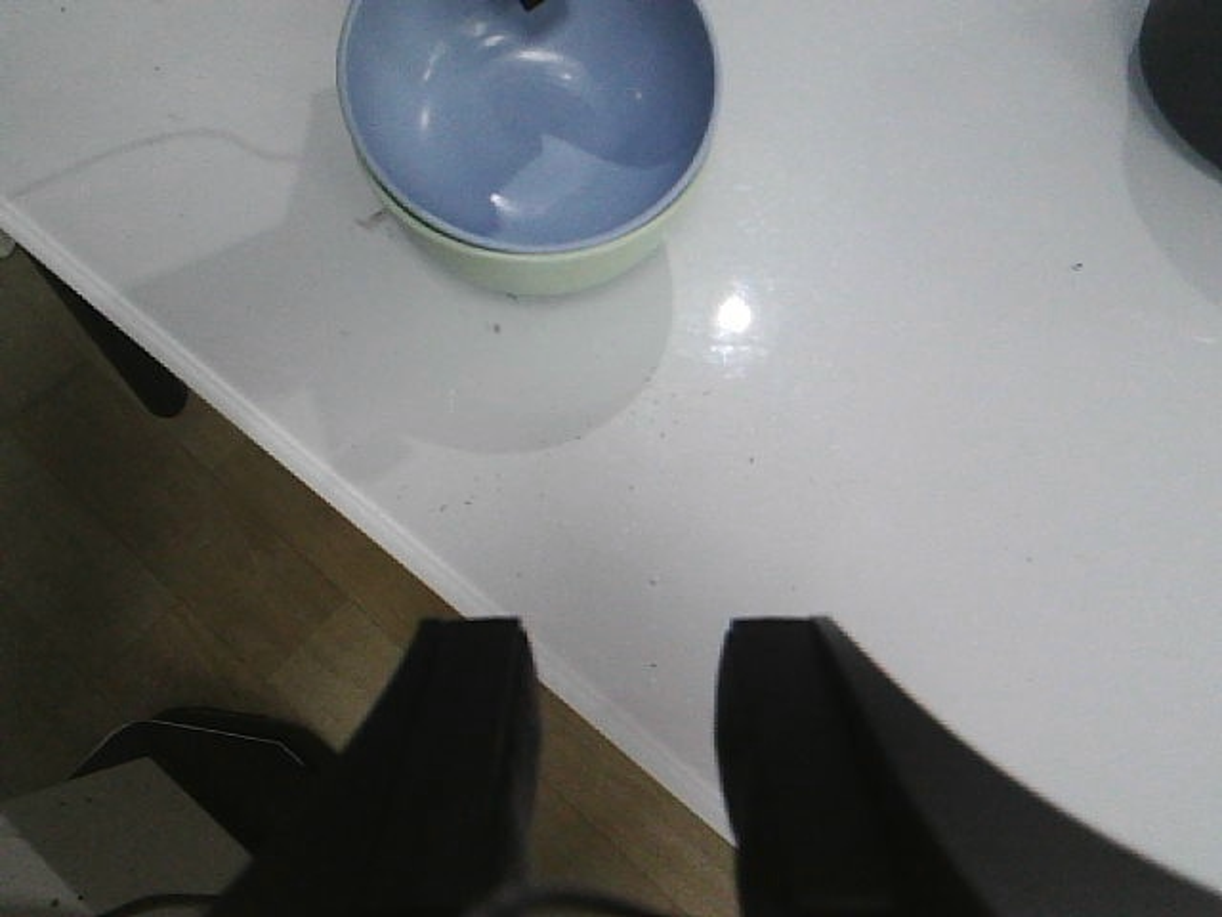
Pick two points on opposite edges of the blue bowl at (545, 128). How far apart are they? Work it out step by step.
Physical size ≈ 12.8 cm
Edges: (348, 127), (709, 127)
Size in the image = 709 - 348 = 361 px
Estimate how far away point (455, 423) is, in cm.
35.9
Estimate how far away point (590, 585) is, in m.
0.33
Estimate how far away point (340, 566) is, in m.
1.16
